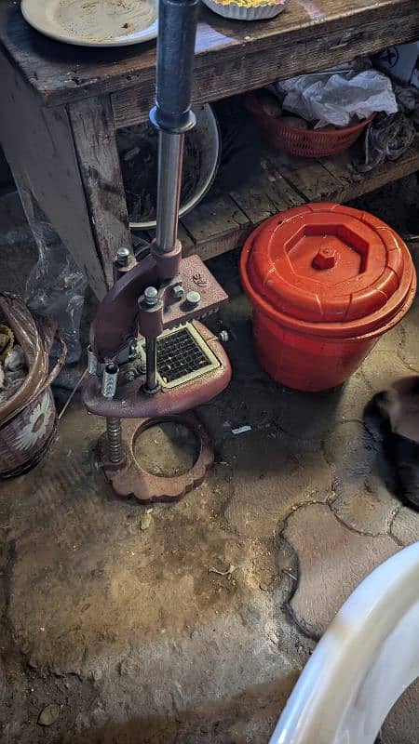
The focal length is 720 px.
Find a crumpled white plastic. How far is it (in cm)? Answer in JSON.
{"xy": [337, 95], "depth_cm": 185.2}
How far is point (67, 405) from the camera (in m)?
1.842
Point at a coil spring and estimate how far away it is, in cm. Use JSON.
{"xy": [114, 439], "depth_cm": 161.9}
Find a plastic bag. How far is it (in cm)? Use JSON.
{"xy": [56, 286], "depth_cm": 195.8}
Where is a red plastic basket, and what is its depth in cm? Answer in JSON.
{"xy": [304, 136], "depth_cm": 185.5}
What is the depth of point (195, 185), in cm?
182.3
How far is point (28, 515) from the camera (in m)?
1.673
